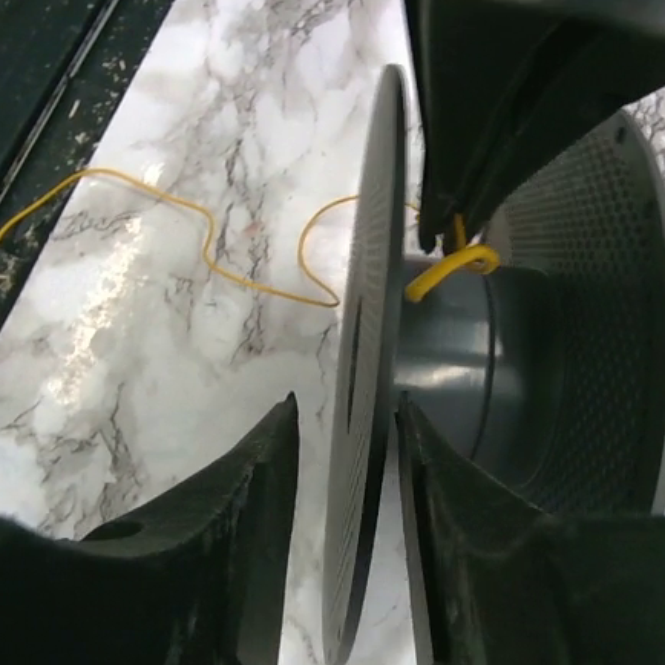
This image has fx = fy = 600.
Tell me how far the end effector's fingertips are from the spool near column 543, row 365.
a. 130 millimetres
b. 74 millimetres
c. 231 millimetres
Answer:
b.
